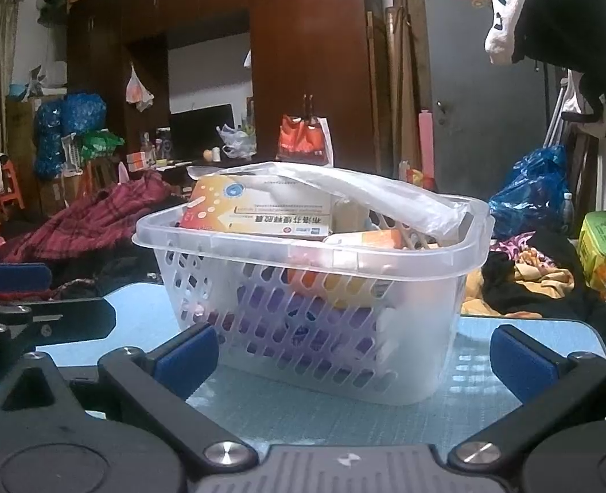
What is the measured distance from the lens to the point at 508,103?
228.7 centimetres

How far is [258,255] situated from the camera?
279mm

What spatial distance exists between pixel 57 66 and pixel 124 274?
3.172m

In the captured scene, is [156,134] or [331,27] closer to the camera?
[331,27]

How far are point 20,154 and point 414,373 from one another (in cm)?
375.9

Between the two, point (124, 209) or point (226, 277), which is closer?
point (226, 277)

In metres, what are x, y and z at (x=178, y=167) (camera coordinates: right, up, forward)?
(-0.887, 0.543, 2.907)

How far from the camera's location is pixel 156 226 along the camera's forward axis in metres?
0.334

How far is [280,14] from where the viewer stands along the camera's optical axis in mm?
2333

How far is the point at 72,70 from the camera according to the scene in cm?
307.1

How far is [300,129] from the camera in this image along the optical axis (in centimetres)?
243.8

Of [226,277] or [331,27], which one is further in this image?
[331,27]

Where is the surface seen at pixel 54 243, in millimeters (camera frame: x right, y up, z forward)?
(-829, -1, 1252)

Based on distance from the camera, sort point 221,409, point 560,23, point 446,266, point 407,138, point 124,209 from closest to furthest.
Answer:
1. point 446,266
2. point 221,409
3. point 560,23
4. point 124,209
5. point 407,138

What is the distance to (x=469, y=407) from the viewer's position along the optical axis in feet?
0.906

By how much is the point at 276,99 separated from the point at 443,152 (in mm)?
1078

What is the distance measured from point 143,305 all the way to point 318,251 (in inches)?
12.79

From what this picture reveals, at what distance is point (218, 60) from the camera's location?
9.988 feet

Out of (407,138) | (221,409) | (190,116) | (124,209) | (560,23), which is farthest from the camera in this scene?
(190,116)

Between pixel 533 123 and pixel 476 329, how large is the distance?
94.68 inches

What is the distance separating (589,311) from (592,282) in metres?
0.169

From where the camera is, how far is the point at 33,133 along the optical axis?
2923mm

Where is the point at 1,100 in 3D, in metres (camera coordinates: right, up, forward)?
(-2.642, 1.182, 2.858)
